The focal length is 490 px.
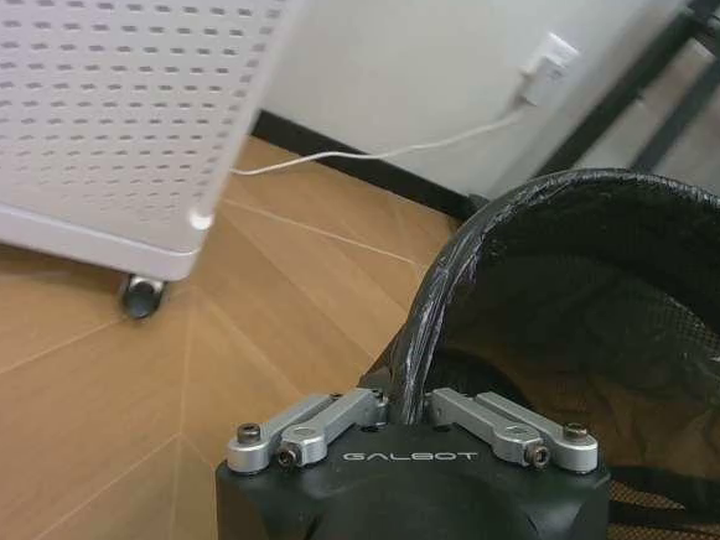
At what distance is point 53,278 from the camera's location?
527 mm

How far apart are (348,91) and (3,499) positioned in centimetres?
79.2

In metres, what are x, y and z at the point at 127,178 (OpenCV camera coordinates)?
(-0.205, -0.080, 0.432)

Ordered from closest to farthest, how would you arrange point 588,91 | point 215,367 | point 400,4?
point 215,367 < point 400,4 < point 588,91

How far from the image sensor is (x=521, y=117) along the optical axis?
102.6 cm

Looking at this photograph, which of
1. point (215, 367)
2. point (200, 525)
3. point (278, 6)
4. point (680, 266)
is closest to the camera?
point (680, 266)

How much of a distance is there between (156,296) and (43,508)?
21.4 cm

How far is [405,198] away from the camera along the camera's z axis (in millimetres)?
1115

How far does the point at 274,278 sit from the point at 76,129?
358 millimetres

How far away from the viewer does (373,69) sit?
904 mm

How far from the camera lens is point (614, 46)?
94.8 cm

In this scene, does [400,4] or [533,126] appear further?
[533,126]

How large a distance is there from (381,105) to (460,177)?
0.265m

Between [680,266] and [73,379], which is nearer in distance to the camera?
[680,266]

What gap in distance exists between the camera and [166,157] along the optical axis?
0.424m

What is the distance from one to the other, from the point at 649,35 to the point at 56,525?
1.186m

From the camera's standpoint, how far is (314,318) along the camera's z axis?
0.694m

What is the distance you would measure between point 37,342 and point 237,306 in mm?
225

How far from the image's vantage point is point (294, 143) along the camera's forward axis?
3.168 ft

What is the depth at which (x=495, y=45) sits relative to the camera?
2.981 ft

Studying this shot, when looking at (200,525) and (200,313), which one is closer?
(200,525)

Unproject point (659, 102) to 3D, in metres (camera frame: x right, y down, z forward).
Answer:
(0.663, -0.371, 1.057)

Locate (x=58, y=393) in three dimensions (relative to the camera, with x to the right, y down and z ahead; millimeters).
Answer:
(-275, 113, 448)
